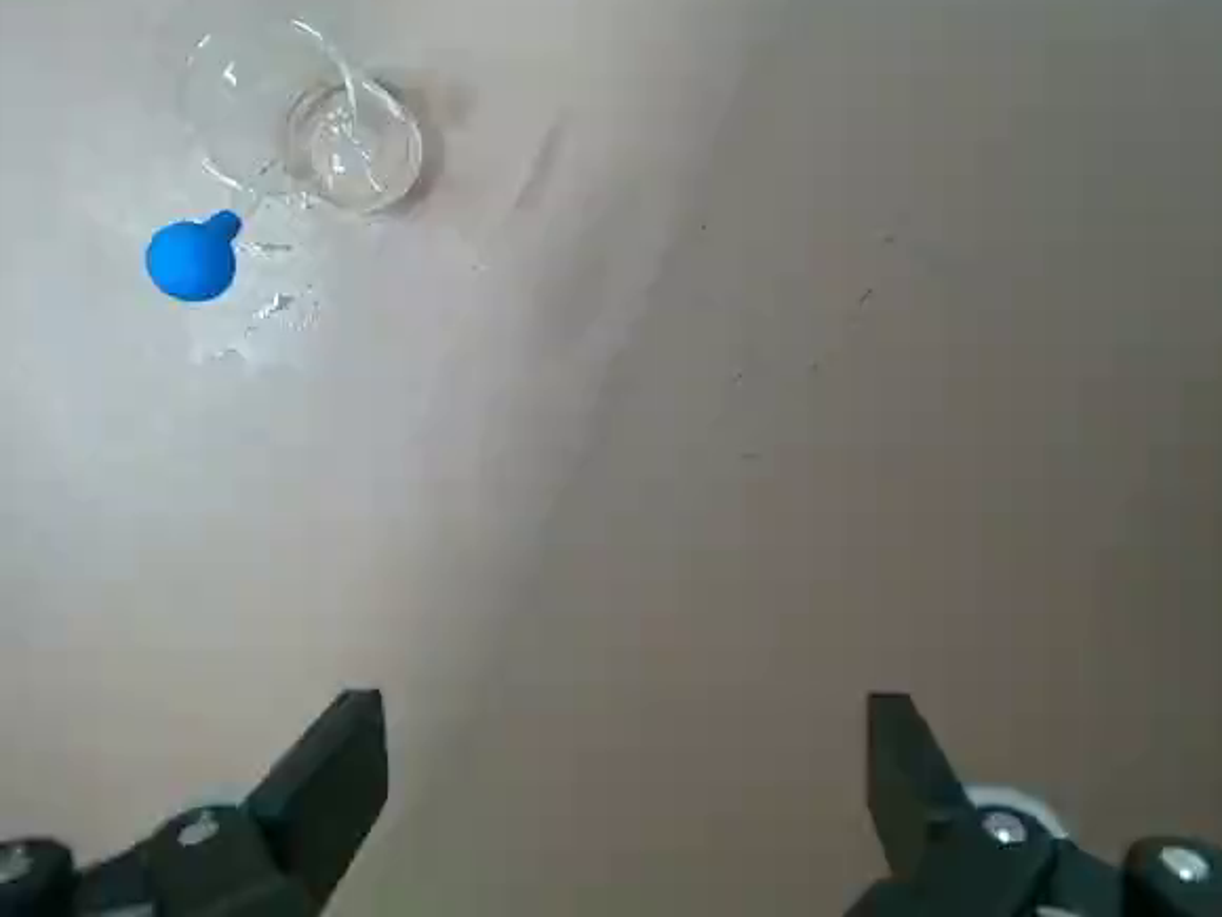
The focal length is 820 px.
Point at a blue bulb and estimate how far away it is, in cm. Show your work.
Location: (190, 254)
Edge pixels: (193, 222), (193, 300)
Apparent size = 300 - 222 = 78 px
Real size: about 3.4 cm
Depth = focal length * real size / apparent size = 820 * 3.4 / 78 = 35.7 cm
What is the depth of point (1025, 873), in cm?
8.7
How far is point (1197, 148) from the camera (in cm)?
53.7
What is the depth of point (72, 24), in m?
0.529
